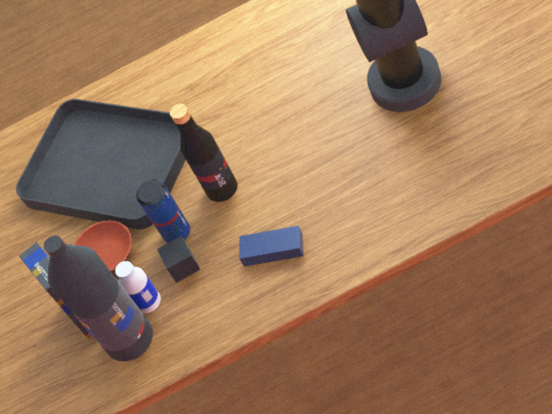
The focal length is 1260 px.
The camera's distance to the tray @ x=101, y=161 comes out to 7.8 feet.
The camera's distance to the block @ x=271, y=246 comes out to 7.0 feet.
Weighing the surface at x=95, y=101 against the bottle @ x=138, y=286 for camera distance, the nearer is the bottle @ x=138, y=286.
